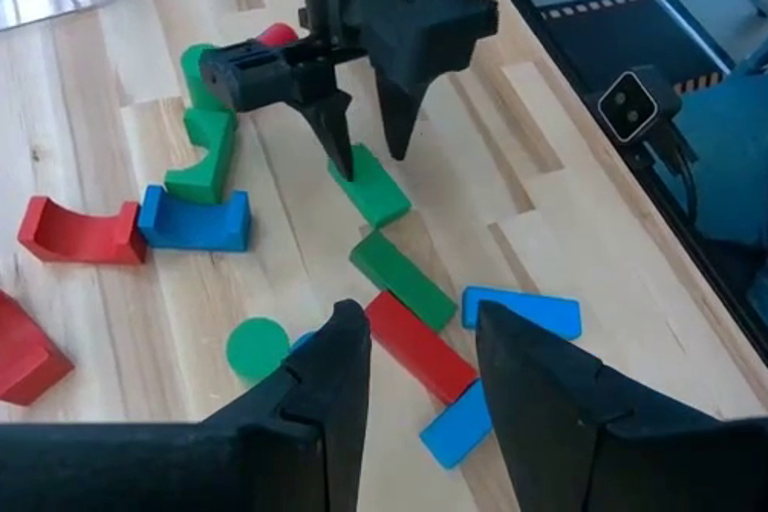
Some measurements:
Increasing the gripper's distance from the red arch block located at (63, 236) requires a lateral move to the right.
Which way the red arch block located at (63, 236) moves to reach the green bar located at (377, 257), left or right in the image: right.
